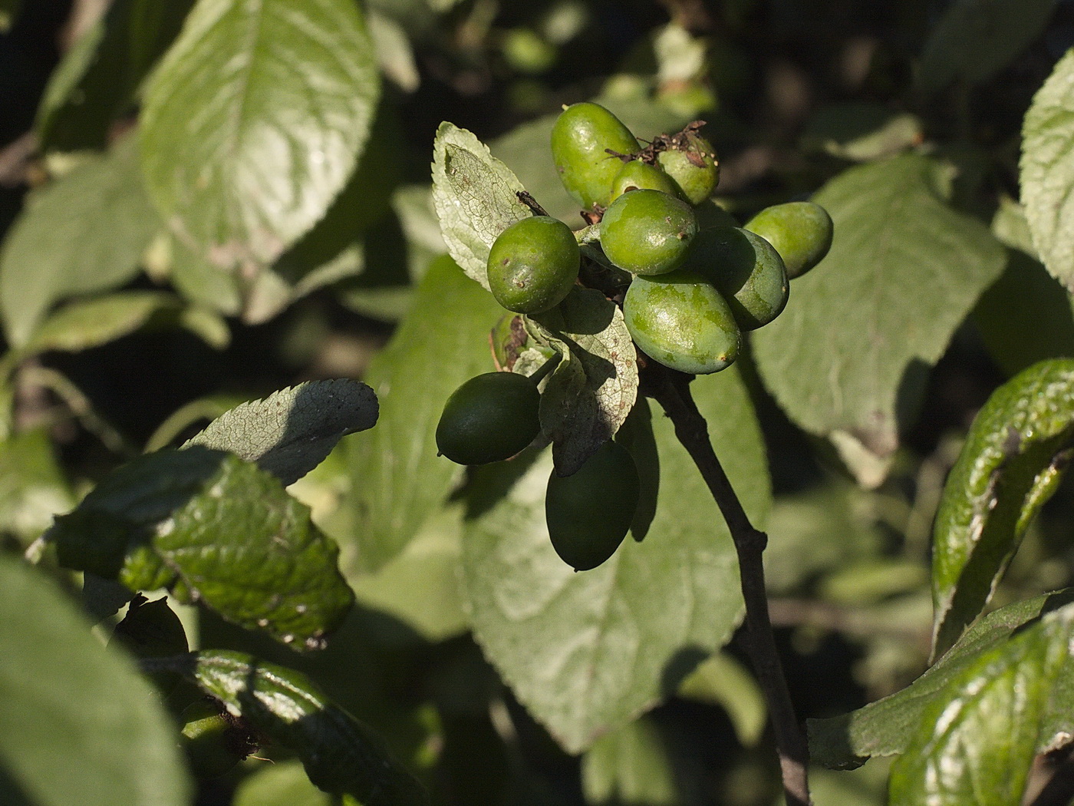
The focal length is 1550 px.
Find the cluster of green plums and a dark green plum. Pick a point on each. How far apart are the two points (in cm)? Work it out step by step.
Cluster of green plums: pixel (658, 297), depth ≈ 25.2 cm
Dark green plum: pixel (593, 507), depth ≈ 25.8 cm
Gap across the image ≈ 3.6 cm
Depth gap = 25.8 - 25.2 = 0.6 cm
Total distance = √(gap across the image² + depth gap²) = √(3.6² + 0.6²) = 3.6 cm
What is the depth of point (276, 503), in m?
0.240
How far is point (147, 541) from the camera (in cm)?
23.8
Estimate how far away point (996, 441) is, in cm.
28.6
